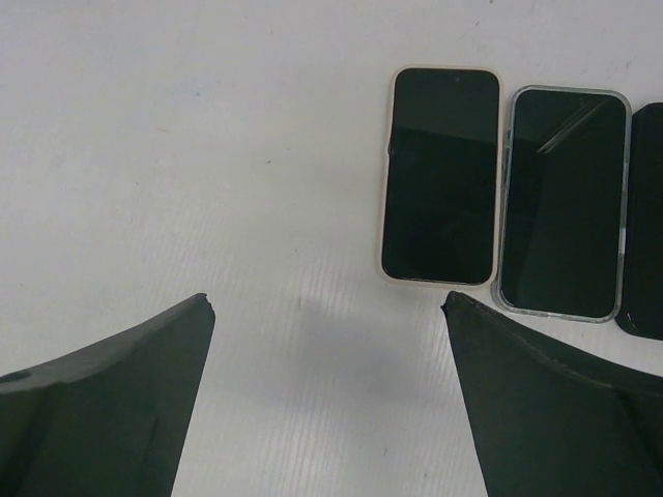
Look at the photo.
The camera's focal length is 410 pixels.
The spot at (266,311) is at a depth of 27.0 cm.
The spot at (147,132) is at a depth of 29.6 cm.
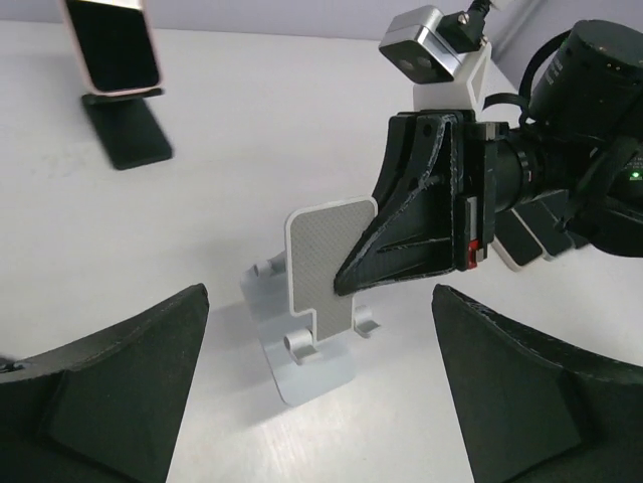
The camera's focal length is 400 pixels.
The spot at (99,363) is at a depth of 7.8 cm.
The spot at (102,120) is at a depth of 45.0 cm.
